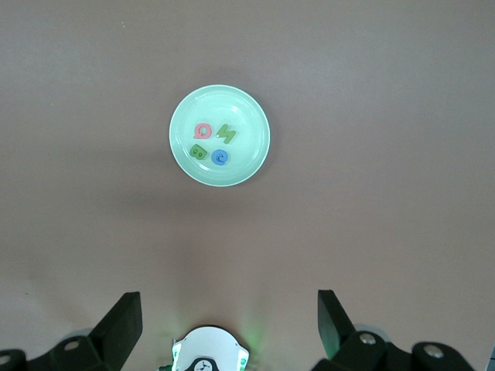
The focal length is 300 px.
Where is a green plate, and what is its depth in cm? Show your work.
Position in the image: (219, 125)
Endpoints: (219, 85), (219, 186)
Apparent size = 186 - 85 = 101 px
True size ≈ 19.7 cm
Depth = focal length · true size / apparent size = 300 · 19.7 / 101 = 58.5 cm
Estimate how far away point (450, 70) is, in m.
0.56
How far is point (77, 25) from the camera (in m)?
0.57
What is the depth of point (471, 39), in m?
0.54
